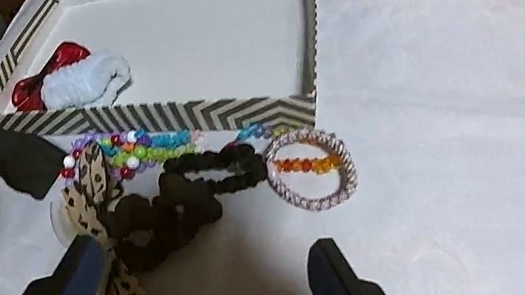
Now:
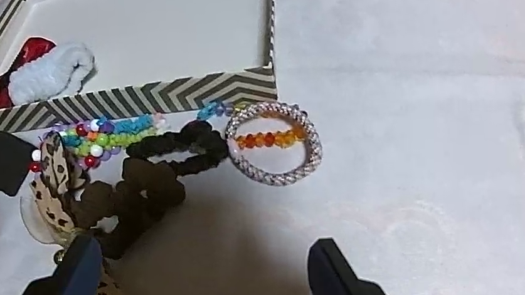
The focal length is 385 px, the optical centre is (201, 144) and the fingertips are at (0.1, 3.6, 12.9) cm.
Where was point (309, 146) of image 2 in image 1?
[345, 174]
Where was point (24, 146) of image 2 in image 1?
[54, 151]
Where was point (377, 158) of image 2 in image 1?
[406, 190]
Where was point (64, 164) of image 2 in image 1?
[102, 173]
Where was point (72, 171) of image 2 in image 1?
[109, 181]
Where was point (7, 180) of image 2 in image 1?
[34, 183]
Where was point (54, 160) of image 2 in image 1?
[92, 169]
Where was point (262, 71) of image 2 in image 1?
[304, 99]
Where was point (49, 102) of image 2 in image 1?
[86, 109]
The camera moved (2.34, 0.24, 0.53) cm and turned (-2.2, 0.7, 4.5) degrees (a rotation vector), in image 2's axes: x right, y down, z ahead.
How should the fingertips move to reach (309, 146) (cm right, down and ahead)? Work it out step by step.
Match in image 1: (345, 174)
Lens distortion: too large to triangulate
Depth ≈ 24.0 cm
Right of the camera ≈ 7.0 cm
Down from the camera ≈ 0.1 cm
Offset = (right, down, depth) - fingertips = (7.0, 0.1, 24.0) - (0.1, 3.6, 12.9) = (6.9, -3.5, 11.1) cm
Between the fingers? no
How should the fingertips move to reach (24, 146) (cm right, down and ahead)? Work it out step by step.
Match in image 1: (54, 151)
Lens distortion: too large to triangulate
Depth ≈ 29.7 cm
Right of the camera ≈ -14.7 cm
Down from the camera ≈ 0.1 cm
Offset = (right, down, depth) - fingertips = (-14.7, 0.1, 29.7) - (0.1, 3.6, 12.9) = (-14.8, -3.5, 16.8) cm
Between the fingers? no
